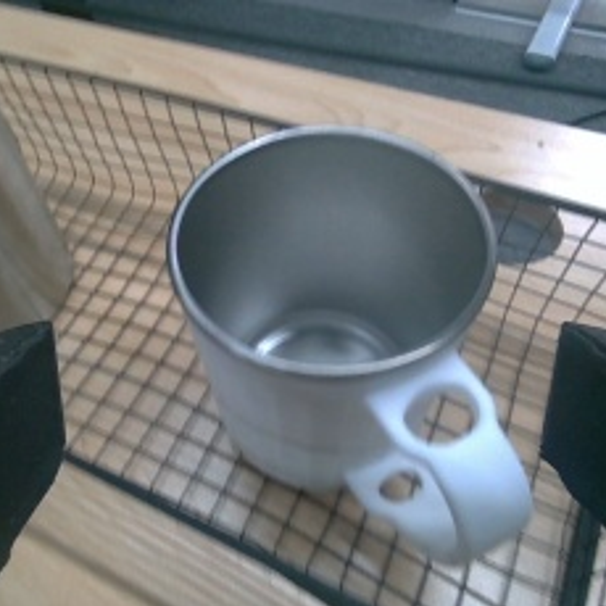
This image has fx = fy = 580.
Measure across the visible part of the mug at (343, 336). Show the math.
Physical span ≈ 12.1 cm
Endpoints: (314, 127), (368, 511)
Apparent span = √((368 − 314)² + (511 − 127)²) = 388 px
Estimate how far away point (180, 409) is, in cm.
24.0
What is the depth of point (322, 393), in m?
0.136
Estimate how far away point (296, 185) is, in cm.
19.4
